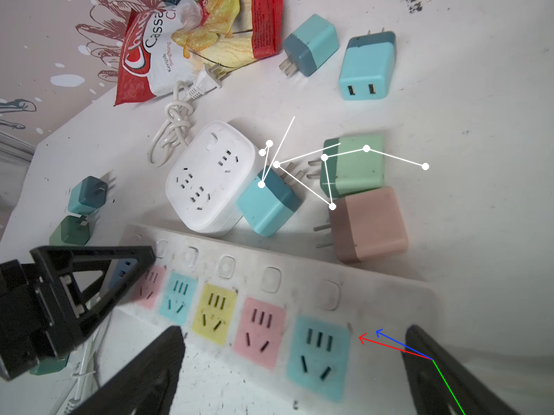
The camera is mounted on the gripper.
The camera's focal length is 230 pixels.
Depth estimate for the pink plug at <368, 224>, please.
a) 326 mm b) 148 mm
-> b
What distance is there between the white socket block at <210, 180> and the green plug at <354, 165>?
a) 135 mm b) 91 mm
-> a
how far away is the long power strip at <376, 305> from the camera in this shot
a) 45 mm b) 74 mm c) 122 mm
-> c
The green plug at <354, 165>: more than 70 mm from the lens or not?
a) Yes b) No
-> a
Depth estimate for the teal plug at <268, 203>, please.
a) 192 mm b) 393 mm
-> a
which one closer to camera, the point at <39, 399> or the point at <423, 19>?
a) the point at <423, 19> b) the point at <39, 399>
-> a
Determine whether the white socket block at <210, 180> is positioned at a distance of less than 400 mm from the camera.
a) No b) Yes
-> b
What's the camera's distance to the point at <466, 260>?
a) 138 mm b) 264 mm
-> a
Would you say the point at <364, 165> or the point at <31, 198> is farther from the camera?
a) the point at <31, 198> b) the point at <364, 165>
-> a
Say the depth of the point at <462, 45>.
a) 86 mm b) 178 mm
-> b
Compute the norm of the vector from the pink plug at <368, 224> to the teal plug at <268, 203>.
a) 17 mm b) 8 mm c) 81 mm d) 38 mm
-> c
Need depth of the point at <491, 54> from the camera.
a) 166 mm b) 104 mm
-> a
